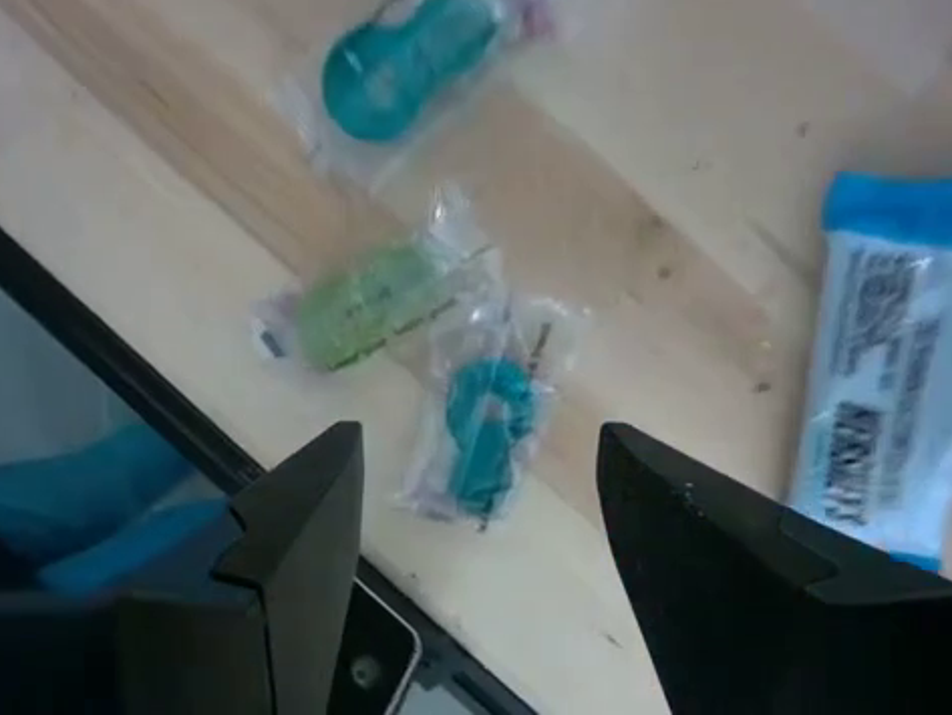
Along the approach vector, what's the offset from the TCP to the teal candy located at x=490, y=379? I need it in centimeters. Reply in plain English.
Around 6.2 centimeters forward.
